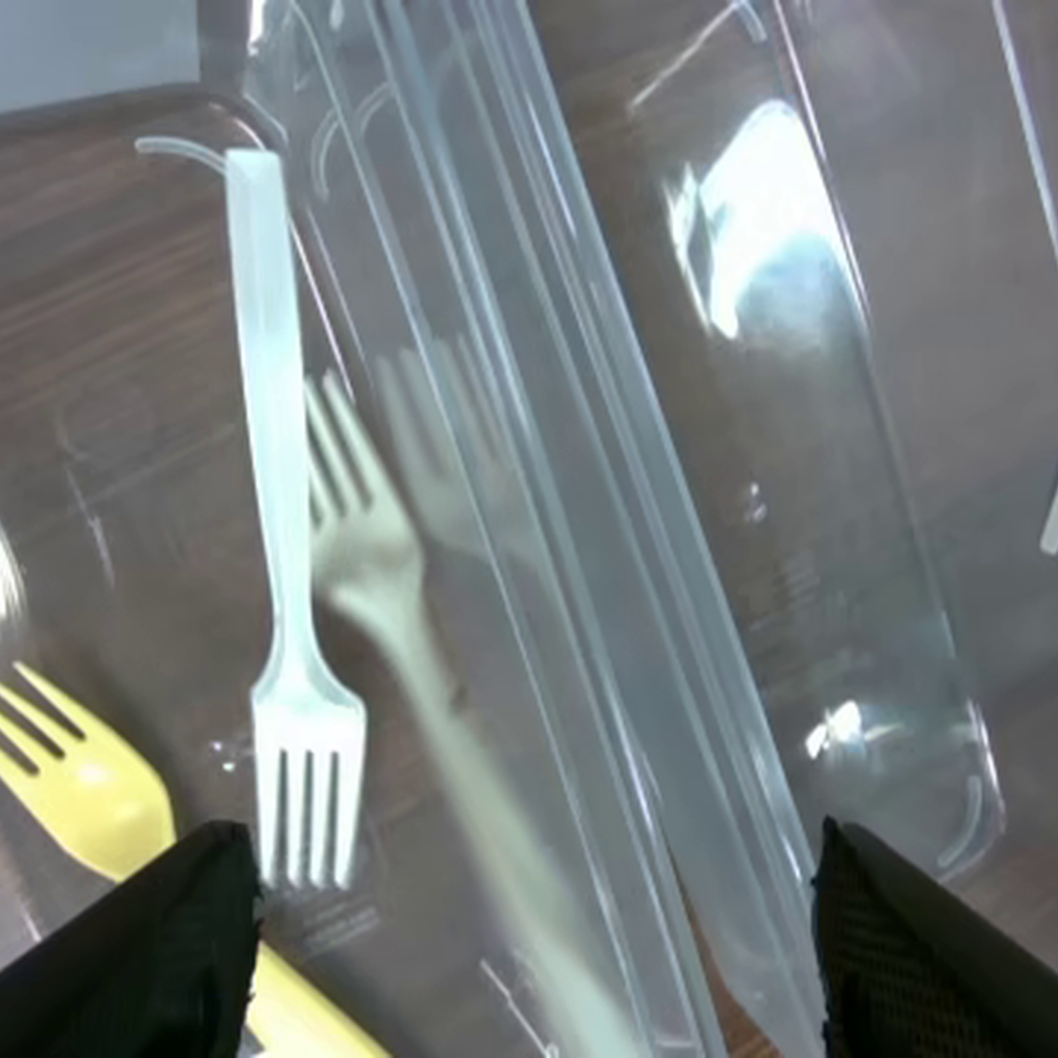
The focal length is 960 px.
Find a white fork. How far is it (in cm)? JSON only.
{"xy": [307, 709], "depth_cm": 23.7}
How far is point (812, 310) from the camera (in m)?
0.27
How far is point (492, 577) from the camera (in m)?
0.25
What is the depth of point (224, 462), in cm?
22.6
